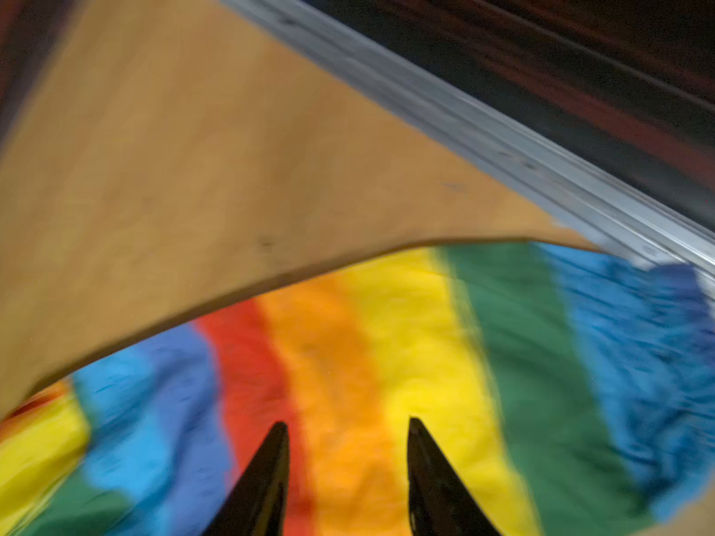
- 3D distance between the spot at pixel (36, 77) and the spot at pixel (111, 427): 33.1 cm
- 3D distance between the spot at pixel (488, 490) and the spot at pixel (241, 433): 14.6 cm
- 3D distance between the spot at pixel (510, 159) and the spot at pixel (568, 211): 4.0 cm
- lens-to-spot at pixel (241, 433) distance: 19.1 cm
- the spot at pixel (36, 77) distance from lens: 28.0 cm
